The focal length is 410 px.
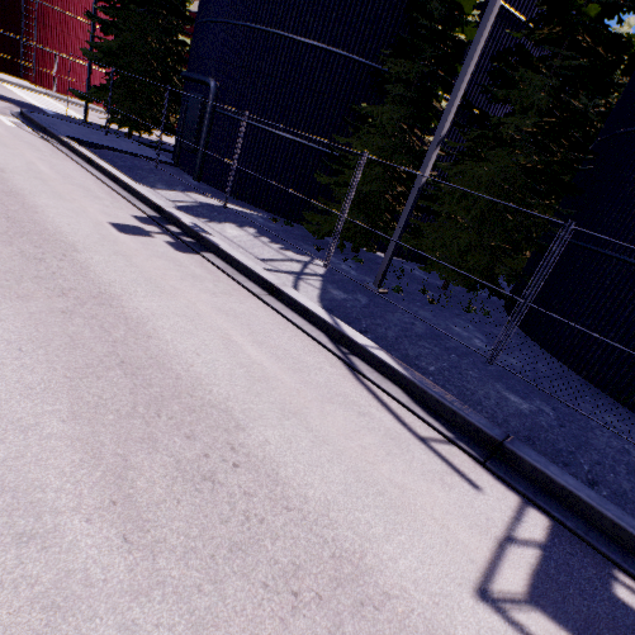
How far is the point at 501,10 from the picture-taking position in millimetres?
14902

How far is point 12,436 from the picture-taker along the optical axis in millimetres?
3254

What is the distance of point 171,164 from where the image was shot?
20.1 metres

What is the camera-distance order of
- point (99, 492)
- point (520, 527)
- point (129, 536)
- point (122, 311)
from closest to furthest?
1. point (129, 536)
2. point (99, 492)
3. point (520, 527)
4. point (122, 311)

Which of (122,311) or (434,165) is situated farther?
(434,165)

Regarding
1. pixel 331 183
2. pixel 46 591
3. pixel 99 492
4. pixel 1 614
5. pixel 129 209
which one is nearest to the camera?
pixel 1 614

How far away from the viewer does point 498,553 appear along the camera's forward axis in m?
3.82

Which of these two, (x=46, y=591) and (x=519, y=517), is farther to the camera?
(x=519, y=517)

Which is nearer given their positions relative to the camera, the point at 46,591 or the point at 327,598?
the point at 46,591

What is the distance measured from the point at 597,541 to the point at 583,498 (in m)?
0.50

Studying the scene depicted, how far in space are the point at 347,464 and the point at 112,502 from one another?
2320mm

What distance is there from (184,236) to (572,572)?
31.4ft

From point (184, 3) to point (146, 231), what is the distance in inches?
1853

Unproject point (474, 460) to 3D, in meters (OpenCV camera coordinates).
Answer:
(2.08, 1.91, 5.23)

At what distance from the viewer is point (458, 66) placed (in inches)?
527

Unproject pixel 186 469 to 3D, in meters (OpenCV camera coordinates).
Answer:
(-1.17, 1.37, 3.53)

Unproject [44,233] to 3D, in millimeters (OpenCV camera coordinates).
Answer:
(-4890, -1463, 7433)

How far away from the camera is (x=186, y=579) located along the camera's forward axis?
8.67ft

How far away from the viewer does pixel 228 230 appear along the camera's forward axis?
1297 cm

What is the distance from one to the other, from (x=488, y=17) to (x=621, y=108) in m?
6.62

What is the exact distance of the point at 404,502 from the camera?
4055mm

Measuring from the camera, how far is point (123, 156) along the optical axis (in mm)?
17837

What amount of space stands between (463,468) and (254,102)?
16086mm
